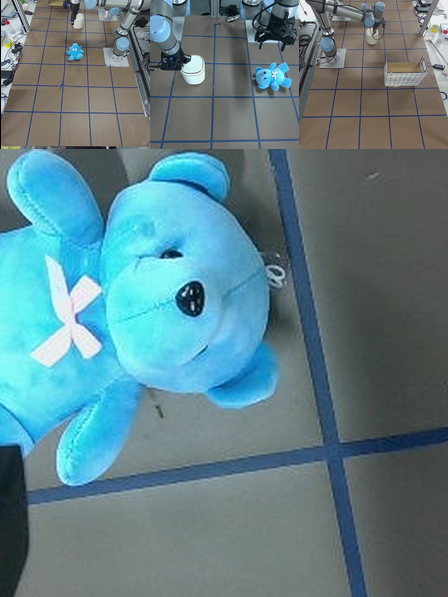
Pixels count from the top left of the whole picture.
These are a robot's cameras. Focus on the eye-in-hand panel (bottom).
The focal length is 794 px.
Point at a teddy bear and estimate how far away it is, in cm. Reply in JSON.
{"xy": [91, 323], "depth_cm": 41.9}
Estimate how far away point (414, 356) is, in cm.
46.3
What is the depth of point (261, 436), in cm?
47.9
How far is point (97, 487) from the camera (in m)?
0.497
